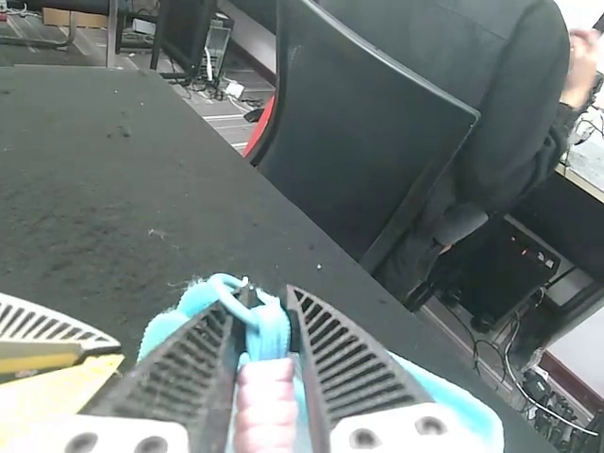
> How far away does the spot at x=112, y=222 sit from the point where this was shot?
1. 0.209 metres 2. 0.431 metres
2
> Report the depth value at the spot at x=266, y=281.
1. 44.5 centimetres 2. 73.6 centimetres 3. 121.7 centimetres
1
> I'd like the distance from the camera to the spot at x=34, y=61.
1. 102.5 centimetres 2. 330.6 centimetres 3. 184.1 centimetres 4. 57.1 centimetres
3
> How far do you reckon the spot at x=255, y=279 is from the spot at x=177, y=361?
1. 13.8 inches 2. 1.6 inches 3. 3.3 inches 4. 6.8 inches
1
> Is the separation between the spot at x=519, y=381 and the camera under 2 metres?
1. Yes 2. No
1
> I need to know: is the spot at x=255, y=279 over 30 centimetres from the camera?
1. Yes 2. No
1
